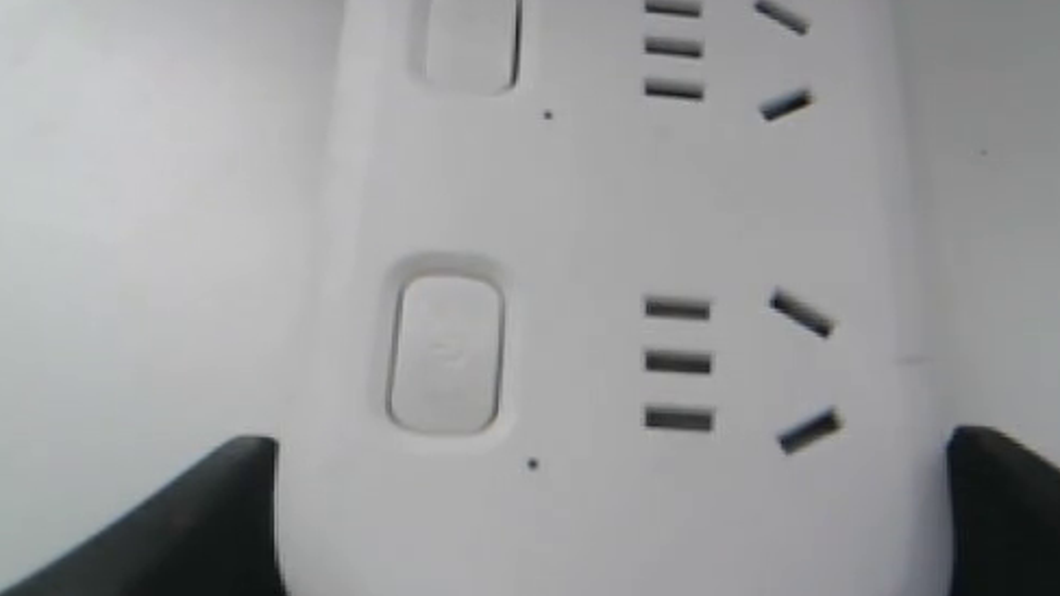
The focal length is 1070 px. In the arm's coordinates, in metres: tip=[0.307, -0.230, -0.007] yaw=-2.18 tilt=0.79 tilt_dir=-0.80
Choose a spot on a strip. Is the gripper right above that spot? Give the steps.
Strip: at (606, 538)
Spot straight below the gripper: (616, 554)
Error right in the image ≈ -0.005 m
Error up in the image ≈ -0.003 m
Image right, in the arm's axes = (cos(yaw), sin(yaw)) = (cos(-2.18), sin(-2.18)) = (-0.572, -0.820)
Image up, in the arm's axes = (-sin(yaw), cos(yaw)) = (0.820, -0.572)
Move = error right × image right + error up × image up = -0.005 × (-0.572, -0.820) + (-0.003) × (0.820, -0.572) = (0.000, 0.006) m
Goal = tip + move = (0.307, -0.230) + (0.000, 0.006) = (0.307, -0.224) m
Length of the move = √(0.000² + 0.006²) = 0.006 m
Lined up (within 0.02 m)? 0.006 < 0.02, so yes
